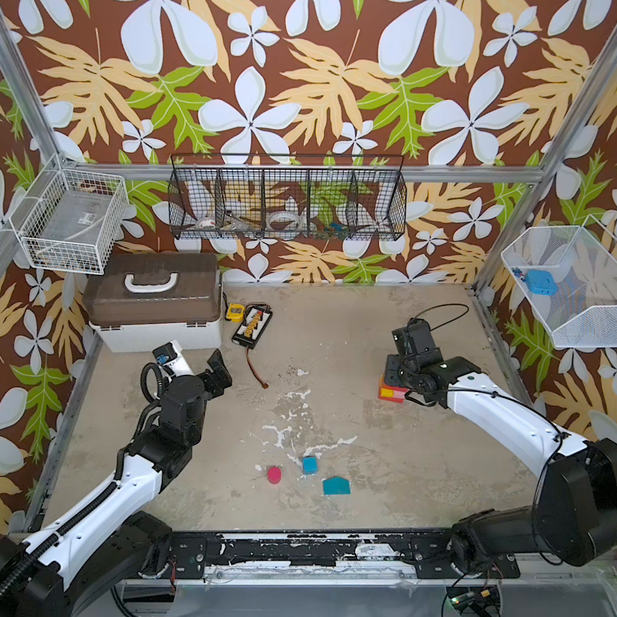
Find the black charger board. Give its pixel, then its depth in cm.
(258, 315), 112.8 cm
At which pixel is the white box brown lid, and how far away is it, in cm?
(184, 297), 89.0 cm
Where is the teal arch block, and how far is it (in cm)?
(333, 486), 85.1 cm
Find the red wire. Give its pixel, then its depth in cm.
(264, 384), 100.1 cm
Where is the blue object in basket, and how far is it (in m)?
(543, 282), 0.874 m
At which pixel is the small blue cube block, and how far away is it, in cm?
(311, 465), 86.9 cm
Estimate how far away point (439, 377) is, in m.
0.608
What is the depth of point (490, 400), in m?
0.547
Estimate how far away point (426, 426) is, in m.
0.943
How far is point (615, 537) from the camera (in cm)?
43.2
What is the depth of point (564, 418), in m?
0.902
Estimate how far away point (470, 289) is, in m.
1.255
